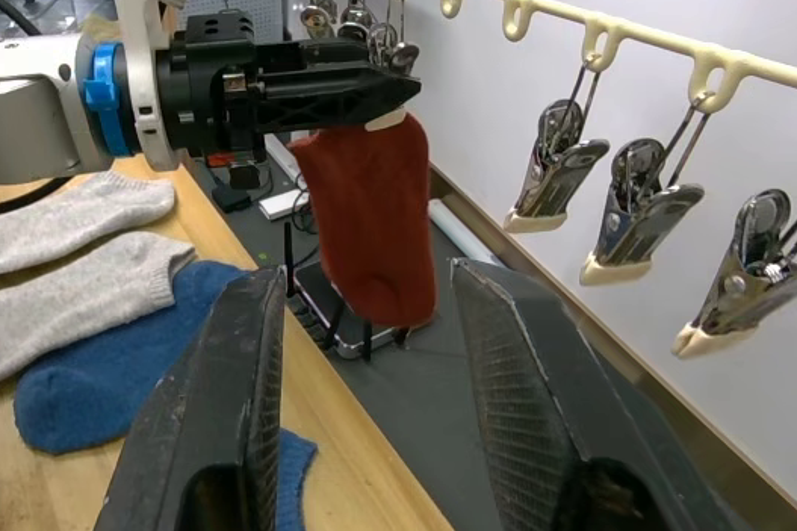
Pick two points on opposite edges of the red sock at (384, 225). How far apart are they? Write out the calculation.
Real span ≈ 7.1 cm
Edge pixels: (319, 236), (427, 218)
Span in pixels = √((427 − 319)² + (236 − 218)²) = 109 px
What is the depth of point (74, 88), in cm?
24.5
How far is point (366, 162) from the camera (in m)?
0.317
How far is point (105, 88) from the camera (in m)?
0.249
